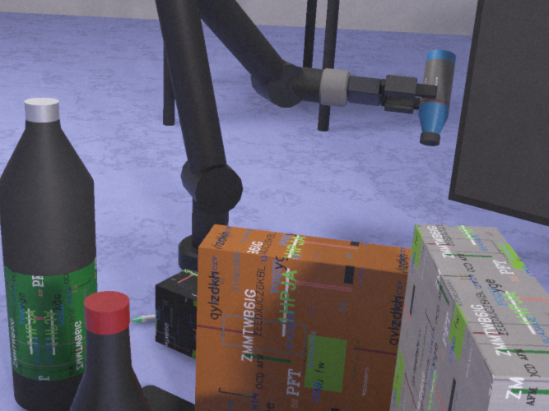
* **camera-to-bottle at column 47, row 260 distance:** 690 mm
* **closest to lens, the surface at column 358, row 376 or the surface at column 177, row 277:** the surface at column 358, row 376
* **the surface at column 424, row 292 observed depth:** 494 mm
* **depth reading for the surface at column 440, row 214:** 1340 mm
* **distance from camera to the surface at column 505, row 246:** 500 mm
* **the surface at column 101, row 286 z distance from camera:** 1012 mm
